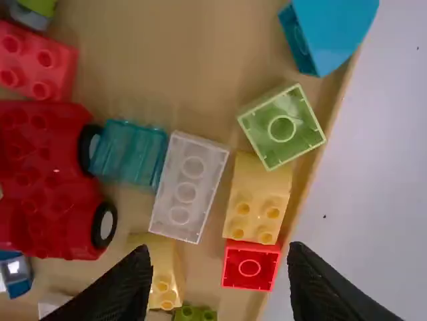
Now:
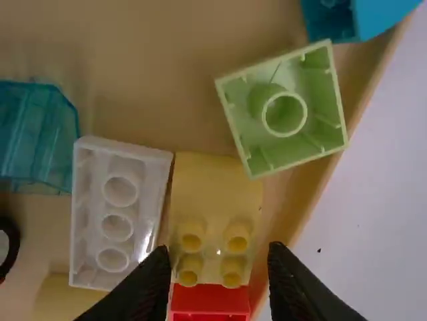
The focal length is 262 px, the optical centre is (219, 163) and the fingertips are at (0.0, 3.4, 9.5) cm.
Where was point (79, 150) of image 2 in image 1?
[172, 139]
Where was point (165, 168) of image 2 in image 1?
[224, 155]
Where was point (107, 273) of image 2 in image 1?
[173, 225]
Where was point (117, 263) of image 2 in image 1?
[182, 219]
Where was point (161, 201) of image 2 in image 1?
[219, 177]
